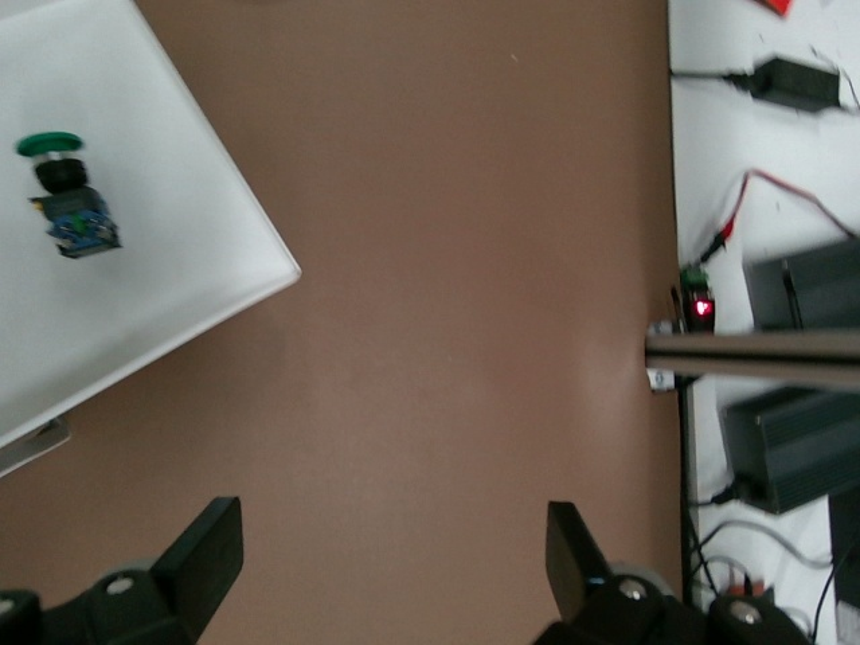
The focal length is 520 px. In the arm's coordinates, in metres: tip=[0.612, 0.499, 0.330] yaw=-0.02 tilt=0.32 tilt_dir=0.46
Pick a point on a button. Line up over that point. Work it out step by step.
Button: at (63, 195)
Spot straight below the gripper: (317, 401)
Gap right in the picture ≈ -0.169 m
Gap up in the picture ≈ 0.153 m
Picture right, in the arm's axes = (cos(yaw), sin(yaw)) = (cos(-0.02), sin(-0.02)) = (1.000, -0.020)
Picture up, in the arm's axes = (-sin(yaw), cos(yaw)) = (0.020, 1.000)
Move = gap right × picture right + gap up × picture up = -0.169 × (1.000, -0.020) + 0.153 × (0.020, 1.000) = (-0.166, 0.156) m
Target = tip + move = (0.612, 0.499) + (-0.166, 0.156) = (0.446, 0.655) m
Distance to move = √((-0.166)² + 0.156²) = 0.228 m
Lined up already (within 0.02 m)? 0.228 ≥ 0.02, so no
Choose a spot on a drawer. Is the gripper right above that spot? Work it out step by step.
Drawer: at (161, 309)
Spot straight below the gripper: (317, 401)
Gap right in the picture ≈ -0.119 m
Gap up in the picture ≈ 0.081 m
Picture right, in the arm's axes = (cos(yaw), sin(yaw)) = (cos(-0.02), sin(-0.02)) = (1.000, -0.020)
Picture up, in the arm's axes = (-sin(yaw), cos(yaw)) = (0.020, 1.000)
Move = gap right × picture right + gap up × picture up = -0.119 × (1.000, -0.020) + 0.081 × (0.020, 1.000) = (-0.117, 0.083) m
Target = tip + move = (0.612, 0.499) + (-0.117, 0.083) = (0.495, 0.582) m
Distance to move = √((-0.117)² + 0.083²) = 0.143 m
Lined up (within 0.02 m)? 0.143 ≥ 0.02, so no
